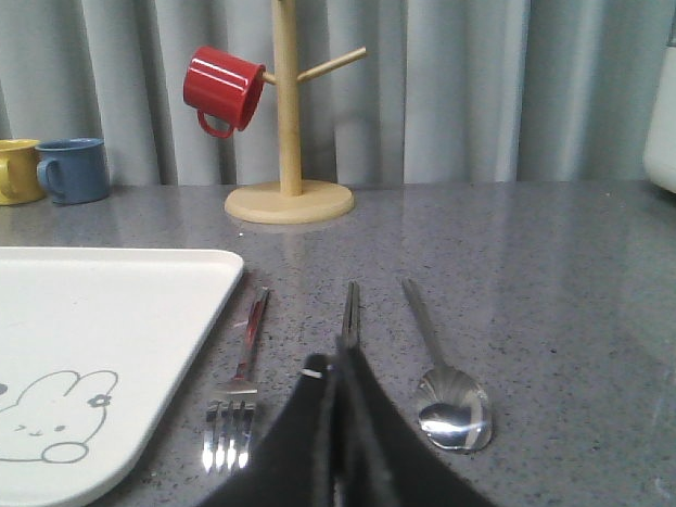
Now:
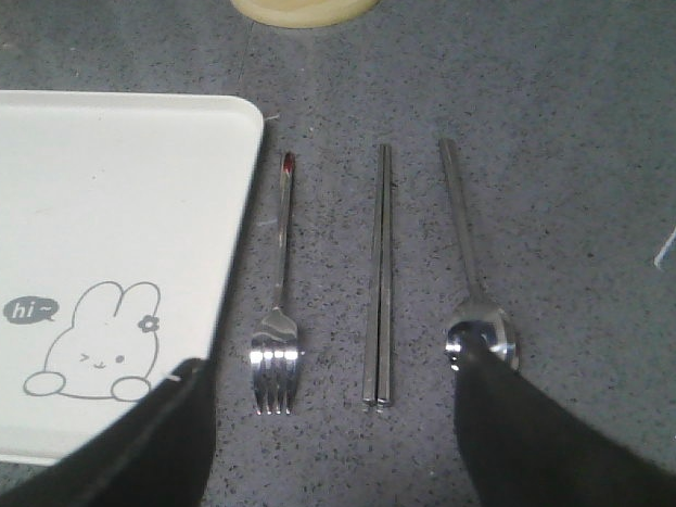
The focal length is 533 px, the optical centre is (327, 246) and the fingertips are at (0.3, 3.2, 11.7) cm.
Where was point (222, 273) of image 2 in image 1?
[184, 361]
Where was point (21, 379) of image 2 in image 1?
out of view
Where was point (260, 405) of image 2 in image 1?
[209, 466]
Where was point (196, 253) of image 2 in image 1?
[163, 350]
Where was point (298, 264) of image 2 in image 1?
[265, 358]
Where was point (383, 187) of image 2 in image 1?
[351, 305]
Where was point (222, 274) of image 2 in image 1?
[184, 362]
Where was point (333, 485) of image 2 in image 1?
out of view
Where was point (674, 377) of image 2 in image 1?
[661, 438]
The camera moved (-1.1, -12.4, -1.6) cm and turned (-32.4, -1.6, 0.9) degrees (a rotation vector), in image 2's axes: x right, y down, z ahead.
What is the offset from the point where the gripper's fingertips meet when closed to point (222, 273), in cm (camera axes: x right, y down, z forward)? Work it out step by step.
In image 1: (184, 361)
Lens distortion: small
Corrected for the turn = (184, 361) rotated by (32.4, 1.6, -0.9) degrees = (194, 52)
Shift in y = 52 − 273 = -221 px
Pixels from centre = 52 − 246 = -194 px
Depth = (focal length × move down − pixels from centre × move ahead) ÷ shift = (533 × (-12.4) − (-194) × (-1.6)) ÷ (-221) = (-6609.2 − 310.4) ÷ (-221) = -6919.6 ÷ (-221) = 31.3 cm
Right of the camera = (x − centre x) × depth ÷ focal length = (222 − 327) × 31.3 ÷ 533 = -6.2 cm
Down from the camera = (y − centre y) × depth ÷ focal length = (273 − 246) × 31.3 ÷ 533 = 1.6 cm
Offset = (right, down, depth) − fingertips = (-6.2, 1.6, 31.3) − (0.3, 3.2, 11.7) = (-6.5, -1.6, 19.6) cm
Is that point where the fingertips would close? no
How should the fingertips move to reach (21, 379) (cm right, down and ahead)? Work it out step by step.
In image 1: out of view, so can't triangulate
Depth by eye ≈ 28.4 cm
Right of the camera ≈ -16.1 cm
Down from the camera ≈ 7.0 cm
Offset = (right, down, depth) − fingertips = (-16.1, 7.0, 28.4) − (0.3, 3.2, 11.7) = (-16.4, 3.8, 16.7) cm
Is that point where the fingertips would close? no
